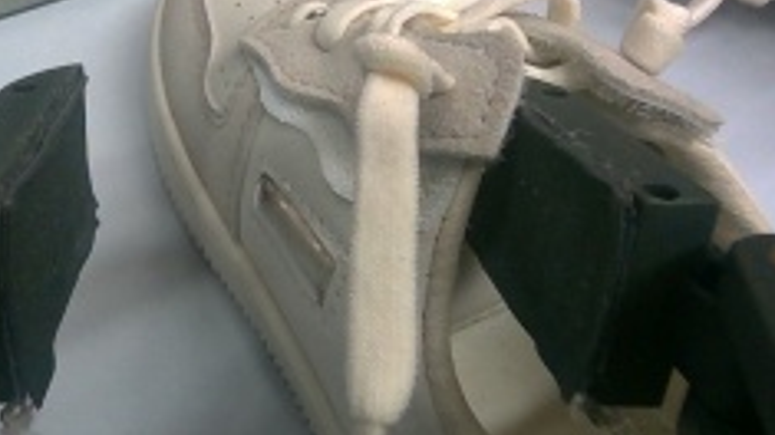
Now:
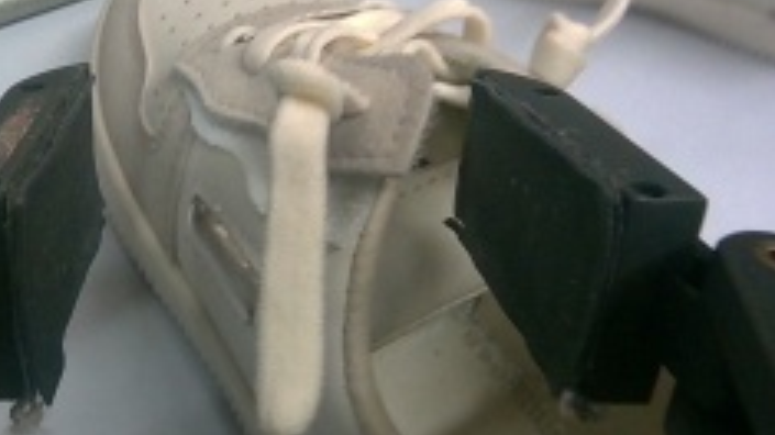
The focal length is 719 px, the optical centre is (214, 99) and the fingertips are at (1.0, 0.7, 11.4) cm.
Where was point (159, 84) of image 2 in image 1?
[226, 59]
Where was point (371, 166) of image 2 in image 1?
[457, 147]
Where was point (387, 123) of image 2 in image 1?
[474, 103]
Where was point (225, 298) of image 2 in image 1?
[293, 277]
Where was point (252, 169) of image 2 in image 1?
[324, 147]
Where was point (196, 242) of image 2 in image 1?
[262, 220]
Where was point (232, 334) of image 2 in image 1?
[298, 314]
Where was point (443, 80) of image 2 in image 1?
[528, 61]
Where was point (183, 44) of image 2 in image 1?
[250, 19]
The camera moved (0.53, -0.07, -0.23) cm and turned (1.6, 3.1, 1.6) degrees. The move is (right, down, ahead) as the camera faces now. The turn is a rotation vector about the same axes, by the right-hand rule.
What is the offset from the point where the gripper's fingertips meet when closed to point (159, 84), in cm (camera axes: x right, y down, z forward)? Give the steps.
Same point in image 1: (226, 59)
Lens distortion: small
Corrected for the turn = (226, 59) rotated by (-1.6, -3.1, -1.6) degrees = (186, 79)
Parallax in x = 186 - 159 = 27 px
Pixels from centre = 186 - 214 = -28 px
Depth = (focal length · move right - pixels from centre · move ahead) / parallax = (719 · 0.53 - (-28) · (-0.23)) / 27 = (381.07 - 6.44) / 27 = 374.63 / 27 = 13.9 cm
Right of the camera = (x - centre x) · depth / focal length = (159 - 214) · 13.9 / 719 = -1.1 cm
Down from the camera = (y - centre y) · depth / focal length = (84 - 99) · 13.9 / 719 = -0.3 cm
From the fingertips = (right, down, depth) - fingertips = (-1.1, -0.3, 13.9) - (1.0, 0.7, 11.4) = (-2.1, -1.0, 2.5) cm
Between the fingers? no
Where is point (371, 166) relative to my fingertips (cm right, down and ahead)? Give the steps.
Same point in image 1: (457, 147)
Lens distortion: small
Corrected for the turn = (457, 147) rotated by (-1.6, -3.1, -1.6) degrees = (416, 160)
Parallax in x = 416 - 371 = 45 px
Pixels from centre = 416 - 214 = 202 px
Depth = (focal length · move right - pixels from centre · move ahead) / parallax = (719 · 0.53 - 202 · (-0.23)) / 45 = (381.07 - (-46.46)) / 45 = 427.53 / 45 = 9.5 cm
Right of the camera = (x - centre x) · depth / focal length = (371 - 214) · 9.5 / 719 = 2.1 cm
Down from the camera = (y - centre y) · depth / focal length = (166 - 99) · 9.5 / 719 = 0.9 cm
From the fingertips = (right, down, depth) - fingertips = (2.1, 0.9, 9.5) - (1.0, 0.7, 11.4) = (1.1, 0.2, -1.9) cm
Between the fingers? yes
